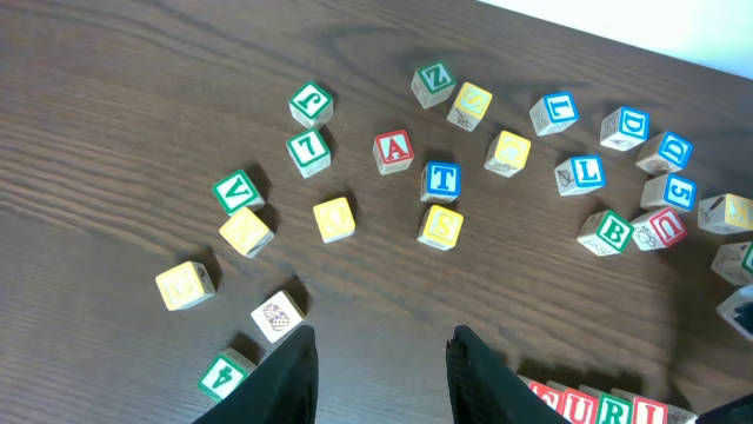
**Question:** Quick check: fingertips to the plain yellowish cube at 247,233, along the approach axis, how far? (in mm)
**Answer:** Only counting the approach direction, the plain yellowish cube at 247,233 is forward of the fingertip plane by 206 millimetres.

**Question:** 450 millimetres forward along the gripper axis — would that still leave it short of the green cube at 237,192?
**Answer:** No.

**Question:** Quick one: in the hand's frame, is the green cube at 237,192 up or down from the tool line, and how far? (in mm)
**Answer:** The TCP, moving up or down in the gripper frame to center on the green cube at 237,192, needs to go 55 millimetres down.

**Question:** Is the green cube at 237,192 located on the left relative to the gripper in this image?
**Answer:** Yes.

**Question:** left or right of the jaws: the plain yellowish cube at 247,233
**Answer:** From the hand's current position, the plain yellowish cube at 247,233 is to the left.

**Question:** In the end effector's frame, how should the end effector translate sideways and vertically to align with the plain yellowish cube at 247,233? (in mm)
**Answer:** The in-plane displacement from the gripper axis to the plain yellowish cube at 247,233 amounts to 109 millimetres left and 83 millimetres down.

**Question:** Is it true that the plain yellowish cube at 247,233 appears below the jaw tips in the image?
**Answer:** No.

